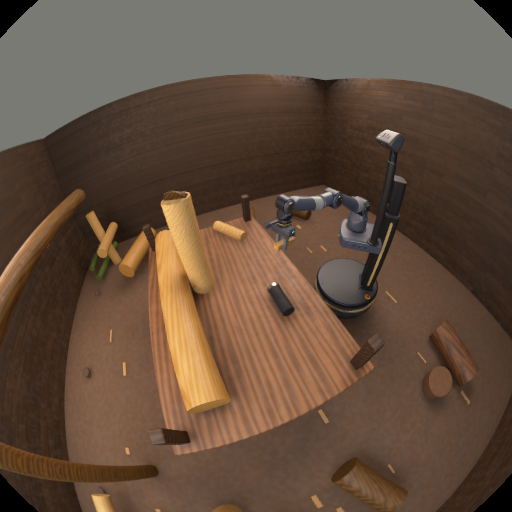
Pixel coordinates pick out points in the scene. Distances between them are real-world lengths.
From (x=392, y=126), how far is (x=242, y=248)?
8.706ft

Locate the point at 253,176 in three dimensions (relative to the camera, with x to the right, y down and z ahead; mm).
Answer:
(-43, -1357, 3276)

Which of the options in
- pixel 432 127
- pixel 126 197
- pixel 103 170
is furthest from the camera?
pixel 126 197

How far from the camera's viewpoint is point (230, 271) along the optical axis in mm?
1330

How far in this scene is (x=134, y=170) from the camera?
241.9cm

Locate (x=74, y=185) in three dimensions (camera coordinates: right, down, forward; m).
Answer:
(-2.746, -1.067, 2.053)

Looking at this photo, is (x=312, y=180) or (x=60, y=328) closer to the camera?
(x=60, y=328)

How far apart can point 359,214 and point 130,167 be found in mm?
2953

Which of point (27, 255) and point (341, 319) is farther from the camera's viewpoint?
point (341, 319)

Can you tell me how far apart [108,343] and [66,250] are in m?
1.583

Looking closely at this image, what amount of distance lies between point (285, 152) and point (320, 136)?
0.828 metres

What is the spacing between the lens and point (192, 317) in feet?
3.014

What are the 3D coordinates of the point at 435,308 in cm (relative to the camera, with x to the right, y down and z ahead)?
(190.8, 55.8, 150.1)

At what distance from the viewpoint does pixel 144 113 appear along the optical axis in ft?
6.541

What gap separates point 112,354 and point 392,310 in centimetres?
275.7

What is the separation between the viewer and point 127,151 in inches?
86.92

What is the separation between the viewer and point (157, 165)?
2.536 m

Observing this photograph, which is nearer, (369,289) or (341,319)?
(369,289)

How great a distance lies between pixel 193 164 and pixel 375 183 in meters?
2.850

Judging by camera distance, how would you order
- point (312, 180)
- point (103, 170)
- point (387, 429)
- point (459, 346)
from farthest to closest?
point (312, 180)
point (103, 170)
point (459, 346)
point (387, 429)

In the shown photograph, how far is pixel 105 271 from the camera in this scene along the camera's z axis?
2.355 m

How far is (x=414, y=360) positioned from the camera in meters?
1.187

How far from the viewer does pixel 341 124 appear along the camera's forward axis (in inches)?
109.16
